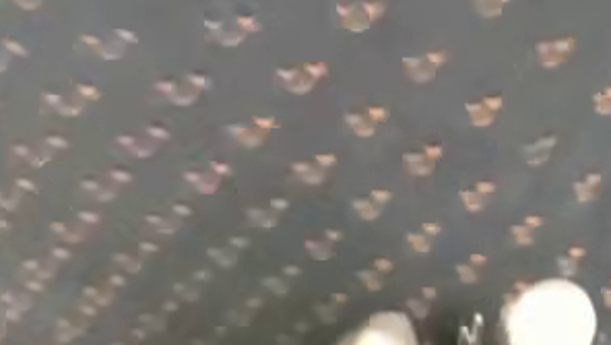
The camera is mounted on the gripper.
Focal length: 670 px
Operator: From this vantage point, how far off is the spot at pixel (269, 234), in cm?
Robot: around 17.9cm
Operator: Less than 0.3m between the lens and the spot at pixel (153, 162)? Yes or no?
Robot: yes
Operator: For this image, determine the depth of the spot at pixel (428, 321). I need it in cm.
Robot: around 20.1cm
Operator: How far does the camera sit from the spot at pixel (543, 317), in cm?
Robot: around 12.8cm
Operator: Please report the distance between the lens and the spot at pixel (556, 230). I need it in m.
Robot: around 0.177m
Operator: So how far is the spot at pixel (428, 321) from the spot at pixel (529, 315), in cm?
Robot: around 7.4cm
